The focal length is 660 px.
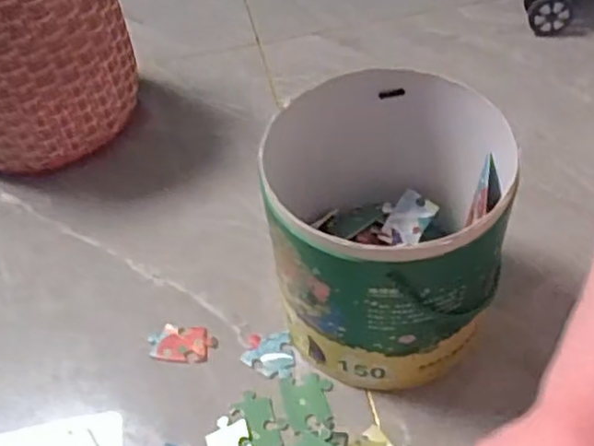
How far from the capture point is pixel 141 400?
0.549 meters

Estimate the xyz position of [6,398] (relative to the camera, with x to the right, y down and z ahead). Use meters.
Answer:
(-0.240, 0.145, 0.561)

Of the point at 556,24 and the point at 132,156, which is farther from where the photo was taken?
the point at 556,24

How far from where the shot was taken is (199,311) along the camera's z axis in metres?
0.597

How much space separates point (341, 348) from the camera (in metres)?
0.499

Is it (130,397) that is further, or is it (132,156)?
(132,156)

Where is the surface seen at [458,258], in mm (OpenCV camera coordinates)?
(102, 22, 414)

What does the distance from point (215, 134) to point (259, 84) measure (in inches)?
3.90

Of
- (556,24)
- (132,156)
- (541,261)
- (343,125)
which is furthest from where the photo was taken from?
(556,24)

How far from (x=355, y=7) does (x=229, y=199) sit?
1.202 feet

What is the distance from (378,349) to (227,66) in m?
0.472

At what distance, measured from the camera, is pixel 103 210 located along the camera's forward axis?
2.237ft

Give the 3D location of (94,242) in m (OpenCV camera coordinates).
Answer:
(-0.197, 0.019, 0.656)

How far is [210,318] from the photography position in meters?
0.592

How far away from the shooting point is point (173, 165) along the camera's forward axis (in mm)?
722

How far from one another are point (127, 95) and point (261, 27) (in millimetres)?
233

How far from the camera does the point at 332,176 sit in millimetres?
579

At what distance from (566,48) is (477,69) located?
119 mm

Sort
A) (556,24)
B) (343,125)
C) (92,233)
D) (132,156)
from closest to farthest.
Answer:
(343,125) → (92,233) → (132,156) → (556,24)

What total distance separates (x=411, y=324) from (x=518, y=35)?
517 mm

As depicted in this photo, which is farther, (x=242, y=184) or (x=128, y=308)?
(x=242, y=184)

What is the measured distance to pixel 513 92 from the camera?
0.762 meters

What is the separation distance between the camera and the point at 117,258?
642mm
